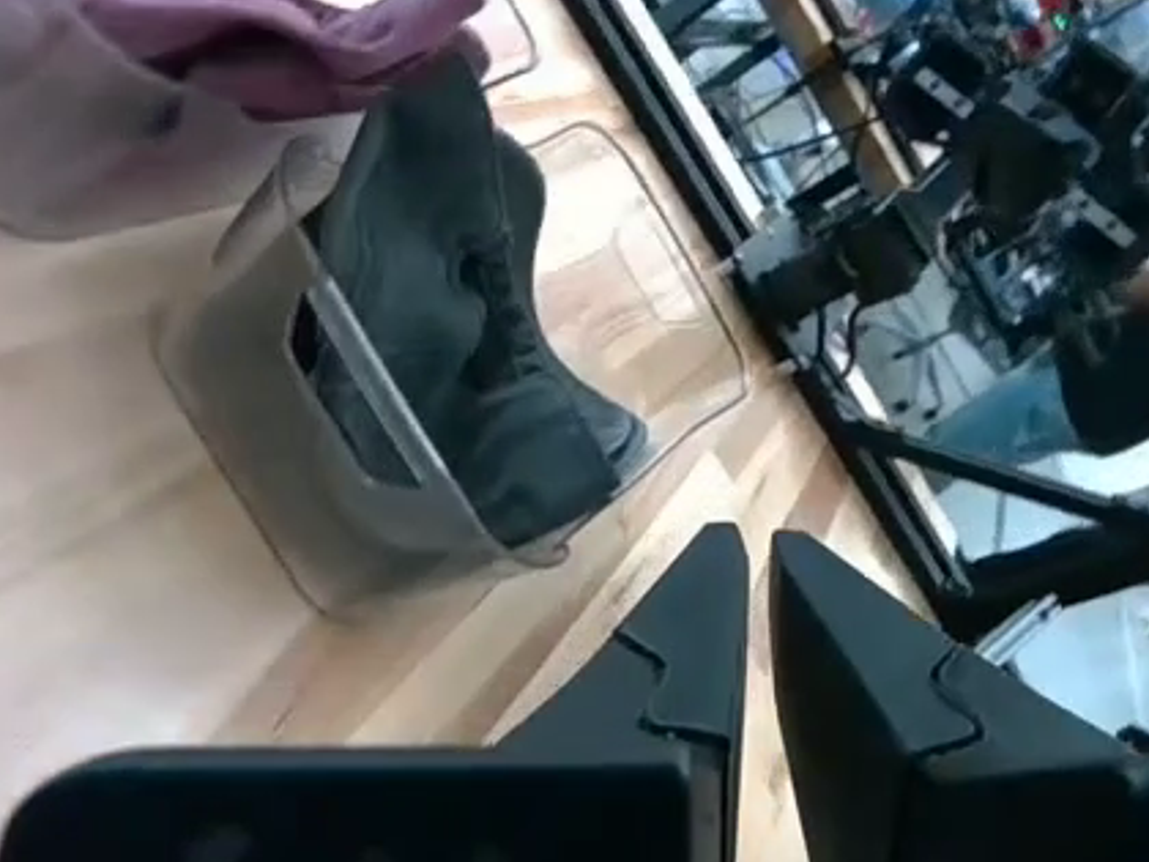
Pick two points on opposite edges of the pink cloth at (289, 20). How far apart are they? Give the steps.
Real span ~ 12.0 cm
Edges: (88, 20), (463, 20)
Apparent span = 463 - 88 = 375 px
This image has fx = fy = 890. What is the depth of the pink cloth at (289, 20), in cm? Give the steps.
Depth = focal length * real span / apparent span = 890 * 12.0 / 375 = 28.5 cm
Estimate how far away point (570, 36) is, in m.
0.84
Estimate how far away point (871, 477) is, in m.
0.90
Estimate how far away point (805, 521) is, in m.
0.76
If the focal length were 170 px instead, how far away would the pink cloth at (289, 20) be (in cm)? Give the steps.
Depth = focal length * real span / apparent span = 170 * 12.0 / 375 = 5.4 cm
